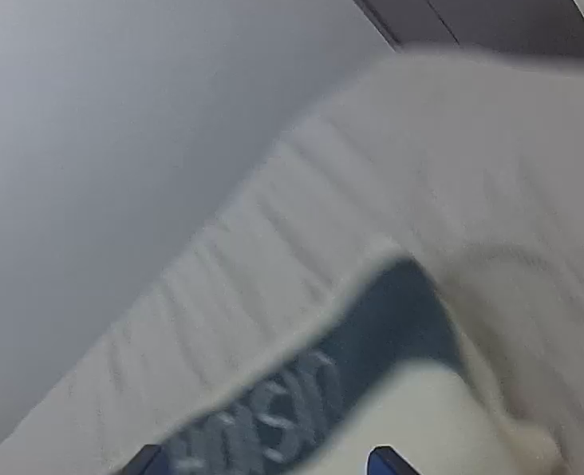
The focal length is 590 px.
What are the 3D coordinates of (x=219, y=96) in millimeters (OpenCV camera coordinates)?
(-209, -416, 1706)

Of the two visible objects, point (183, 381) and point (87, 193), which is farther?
point (87, 193)

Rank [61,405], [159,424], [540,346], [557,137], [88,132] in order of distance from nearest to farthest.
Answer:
[540,346]
[557,137]
[159,424]
[61,405]
[88,132]

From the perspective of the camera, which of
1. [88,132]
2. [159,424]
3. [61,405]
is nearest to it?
[159,424]

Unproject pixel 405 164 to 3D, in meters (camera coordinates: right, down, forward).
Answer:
(0.104, -0.069, 0.543)

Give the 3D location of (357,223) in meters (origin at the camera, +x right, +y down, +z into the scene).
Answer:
(0.058, -0.013, 0.527)

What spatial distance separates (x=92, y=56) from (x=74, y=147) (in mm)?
267

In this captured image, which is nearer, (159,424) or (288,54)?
(159,424)

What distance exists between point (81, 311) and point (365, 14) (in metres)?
1.254

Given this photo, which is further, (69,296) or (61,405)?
(69,296)

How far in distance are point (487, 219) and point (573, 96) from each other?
5.35 inches

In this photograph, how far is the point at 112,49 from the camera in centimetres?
158.3

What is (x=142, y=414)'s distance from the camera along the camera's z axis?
0.565 meters

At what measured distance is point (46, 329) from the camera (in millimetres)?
1741

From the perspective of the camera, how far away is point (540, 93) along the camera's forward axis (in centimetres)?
46.6

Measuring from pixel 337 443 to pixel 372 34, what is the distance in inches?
66.22

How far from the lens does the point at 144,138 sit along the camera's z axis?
66.05 inches

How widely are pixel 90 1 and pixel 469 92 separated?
1325mm

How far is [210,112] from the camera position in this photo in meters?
1.713

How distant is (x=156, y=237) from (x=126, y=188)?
17.6 centimetres

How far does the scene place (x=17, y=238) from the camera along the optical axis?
1.644 m

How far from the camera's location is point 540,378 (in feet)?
0.927

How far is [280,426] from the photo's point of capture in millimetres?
332
